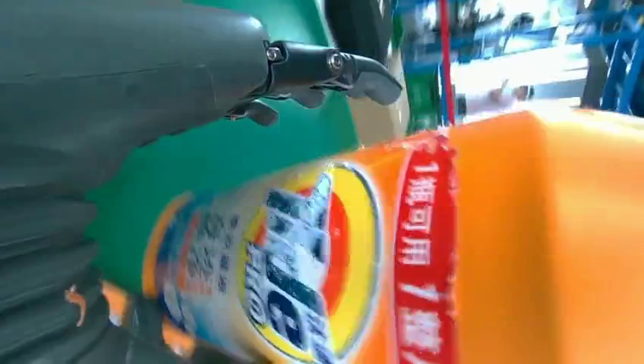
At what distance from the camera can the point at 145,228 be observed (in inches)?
13.52

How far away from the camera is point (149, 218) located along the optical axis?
348 mm

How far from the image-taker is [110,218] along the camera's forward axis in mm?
312

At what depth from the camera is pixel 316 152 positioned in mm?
724

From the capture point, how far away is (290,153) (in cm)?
62.6

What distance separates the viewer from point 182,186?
15.42 inches

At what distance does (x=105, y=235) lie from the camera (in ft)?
1.006

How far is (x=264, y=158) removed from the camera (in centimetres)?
54.8
